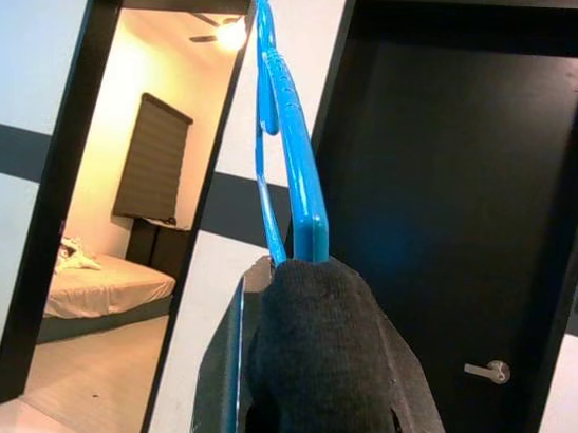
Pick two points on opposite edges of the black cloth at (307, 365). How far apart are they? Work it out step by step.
True span ≈ 2.2 cm
Edge pixels: (248, 365), (387, 365)
Span in pixels = 387 - 248 = 139 px
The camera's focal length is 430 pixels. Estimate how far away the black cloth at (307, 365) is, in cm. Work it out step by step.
Depth = focal length × true span / span in pixels = 430 × 2.2 / 139 = 6.8 cm
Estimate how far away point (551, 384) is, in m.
1.083
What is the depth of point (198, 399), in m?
0.076
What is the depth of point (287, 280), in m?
0.075
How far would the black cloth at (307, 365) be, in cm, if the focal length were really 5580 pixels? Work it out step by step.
Depth = focal length × true span / span in pixels = 5580 × 2.2 / 139 = 88.3 cm
